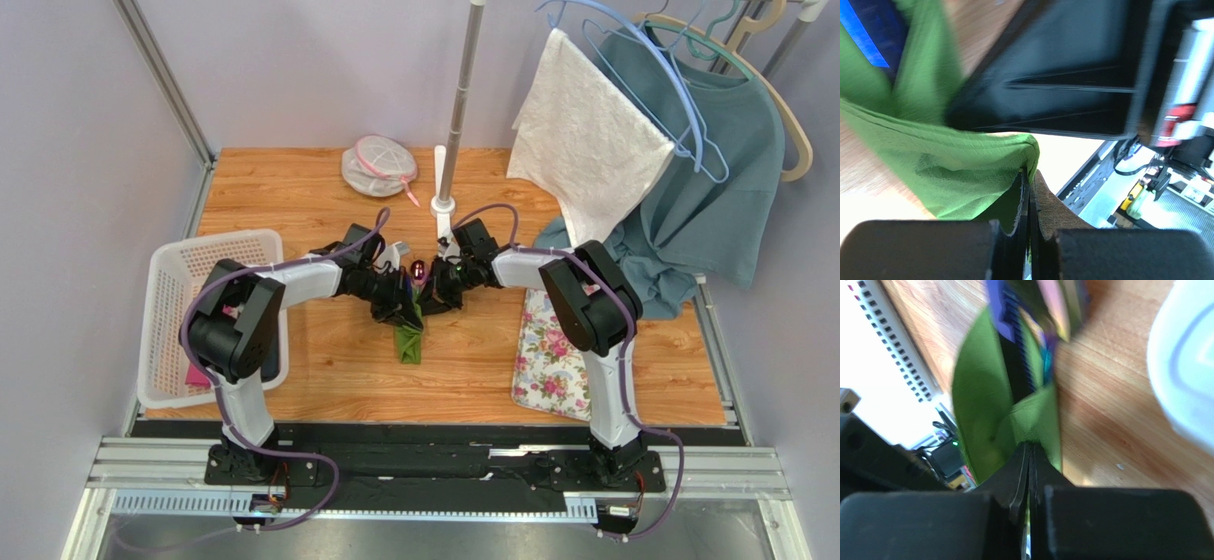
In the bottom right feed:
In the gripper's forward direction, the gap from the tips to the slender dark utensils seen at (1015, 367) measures 0.006 metres.
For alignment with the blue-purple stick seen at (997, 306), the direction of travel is left.
